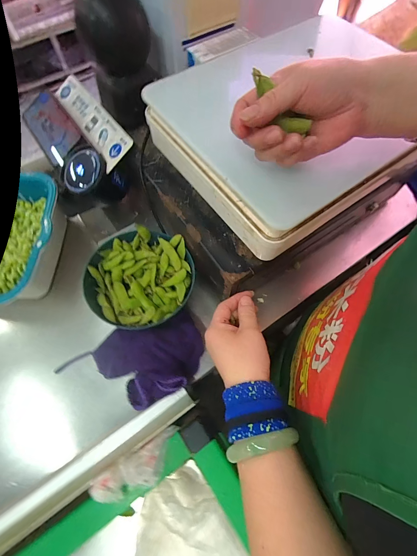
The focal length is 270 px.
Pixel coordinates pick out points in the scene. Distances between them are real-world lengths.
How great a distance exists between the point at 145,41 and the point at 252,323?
400 millimetres

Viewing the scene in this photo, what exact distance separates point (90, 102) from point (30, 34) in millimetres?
1808

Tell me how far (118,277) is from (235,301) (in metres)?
0.180

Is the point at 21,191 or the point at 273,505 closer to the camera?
the point at 273,505

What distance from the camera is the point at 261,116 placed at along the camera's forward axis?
0.735ft

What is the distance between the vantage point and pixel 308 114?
0.231m

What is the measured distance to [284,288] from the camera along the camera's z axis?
1.531 ft

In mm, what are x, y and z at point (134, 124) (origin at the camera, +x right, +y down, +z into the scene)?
(-120, -251, 444)

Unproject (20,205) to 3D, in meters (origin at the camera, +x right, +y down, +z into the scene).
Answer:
(-0.335, -0.129, 0.482)

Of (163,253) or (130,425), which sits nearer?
(130,425)

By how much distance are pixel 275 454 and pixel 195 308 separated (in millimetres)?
234

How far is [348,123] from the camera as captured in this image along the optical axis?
23.5 cm

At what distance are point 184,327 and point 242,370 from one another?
0.128 m

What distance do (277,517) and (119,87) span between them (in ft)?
1.770

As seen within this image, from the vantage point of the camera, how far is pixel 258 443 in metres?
0.237

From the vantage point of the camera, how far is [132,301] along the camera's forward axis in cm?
38.1

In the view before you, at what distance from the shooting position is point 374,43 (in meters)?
0.403

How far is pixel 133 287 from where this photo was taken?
1.267 feet

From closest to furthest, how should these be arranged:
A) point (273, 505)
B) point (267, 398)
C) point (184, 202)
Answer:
point (273, 505)
point (267, 398)
point (184, 202)

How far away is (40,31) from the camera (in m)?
1.622

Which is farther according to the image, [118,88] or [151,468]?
[118,88]

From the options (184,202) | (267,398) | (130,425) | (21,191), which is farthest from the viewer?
(21,191)

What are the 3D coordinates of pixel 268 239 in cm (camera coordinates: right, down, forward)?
(6.1, -3.9, 27.7)
